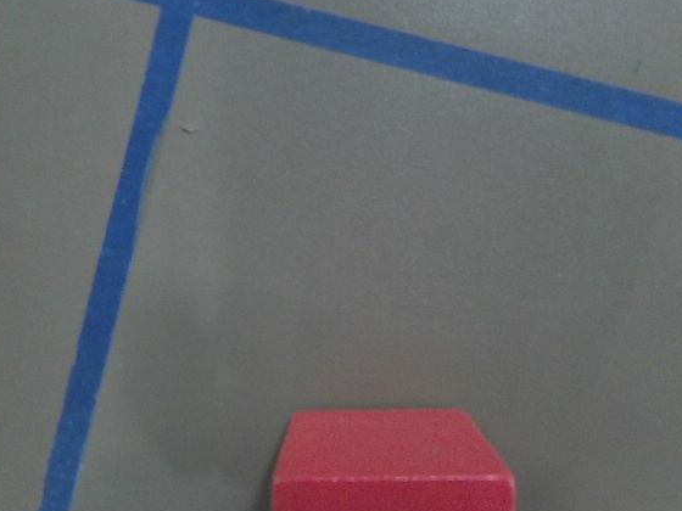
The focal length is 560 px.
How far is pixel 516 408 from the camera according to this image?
0.17 meters

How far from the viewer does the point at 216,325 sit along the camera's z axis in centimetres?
17.0

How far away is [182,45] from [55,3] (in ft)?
0.13

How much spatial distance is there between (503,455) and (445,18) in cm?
13.2

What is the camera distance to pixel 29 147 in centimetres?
16.9

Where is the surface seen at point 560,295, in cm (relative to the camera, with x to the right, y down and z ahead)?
(6.5, 1.2, 16.8)

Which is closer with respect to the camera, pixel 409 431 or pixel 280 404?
pixel 409 431

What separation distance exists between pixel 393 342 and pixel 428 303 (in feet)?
0.05

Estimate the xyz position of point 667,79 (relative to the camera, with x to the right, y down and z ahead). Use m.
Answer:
(0.096, -0.052, 0.165)

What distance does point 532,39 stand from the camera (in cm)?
16.5

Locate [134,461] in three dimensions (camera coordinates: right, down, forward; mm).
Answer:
(-63, 63, 172)

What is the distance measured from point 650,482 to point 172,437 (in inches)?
5.73

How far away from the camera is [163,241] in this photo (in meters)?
0.17

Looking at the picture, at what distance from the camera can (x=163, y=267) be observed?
170 mm

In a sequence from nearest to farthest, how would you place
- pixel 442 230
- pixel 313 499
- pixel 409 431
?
pixel 313 499
pixel 409 431
pixel 442 230

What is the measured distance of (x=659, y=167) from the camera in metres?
0.17

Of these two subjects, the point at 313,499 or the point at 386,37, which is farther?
the point at 386,37

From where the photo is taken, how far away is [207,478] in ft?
0.56

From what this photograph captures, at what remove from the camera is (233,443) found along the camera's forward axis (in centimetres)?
17.1

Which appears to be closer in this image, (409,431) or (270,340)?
(409,431)

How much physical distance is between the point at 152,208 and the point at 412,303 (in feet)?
0.27

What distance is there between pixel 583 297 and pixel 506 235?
1.17 inches

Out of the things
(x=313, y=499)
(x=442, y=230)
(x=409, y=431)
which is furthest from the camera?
(x=442, y=230)
